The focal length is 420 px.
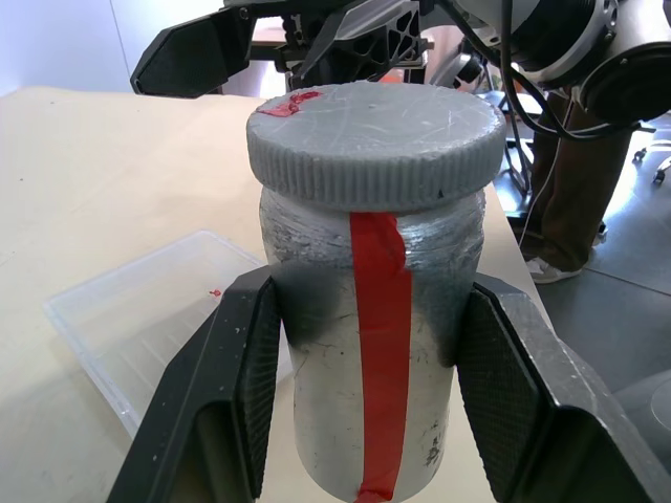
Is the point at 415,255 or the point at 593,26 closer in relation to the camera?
the point at 415,255

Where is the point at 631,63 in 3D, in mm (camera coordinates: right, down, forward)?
(185, -119, 256)

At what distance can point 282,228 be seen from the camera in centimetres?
7.4

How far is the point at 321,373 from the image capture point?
0.085 m

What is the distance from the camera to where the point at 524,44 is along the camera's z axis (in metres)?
0.258

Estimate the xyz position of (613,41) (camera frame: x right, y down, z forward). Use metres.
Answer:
(0.175, -0.134, 0.258)

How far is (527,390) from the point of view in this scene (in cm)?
6.1

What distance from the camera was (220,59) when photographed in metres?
0.169

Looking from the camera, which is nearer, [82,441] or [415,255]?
[415,255]

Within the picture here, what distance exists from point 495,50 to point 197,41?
0.628 feet

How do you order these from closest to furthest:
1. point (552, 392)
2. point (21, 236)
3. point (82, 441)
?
point (552, 392) < point (82, 441) < point (21, 236)

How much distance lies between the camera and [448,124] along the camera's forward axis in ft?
0.234

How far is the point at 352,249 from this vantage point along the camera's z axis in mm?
68

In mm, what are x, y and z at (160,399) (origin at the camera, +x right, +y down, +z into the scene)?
(-26, 22, 62)

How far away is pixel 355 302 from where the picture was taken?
0.072 metres

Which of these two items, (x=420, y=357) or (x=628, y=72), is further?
(x=628, y=72)

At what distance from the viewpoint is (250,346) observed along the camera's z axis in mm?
68

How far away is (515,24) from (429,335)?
0.247 m

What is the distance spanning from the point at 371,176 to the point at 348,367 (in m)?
0.039

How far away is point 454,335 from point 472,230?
0.92 inches

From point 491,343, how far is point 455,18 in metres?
0.217

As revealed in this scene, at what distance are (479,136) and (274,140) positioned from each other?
3.3 centimetres

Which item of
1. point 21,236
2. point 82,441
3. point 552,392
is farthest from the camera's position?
point 21,236
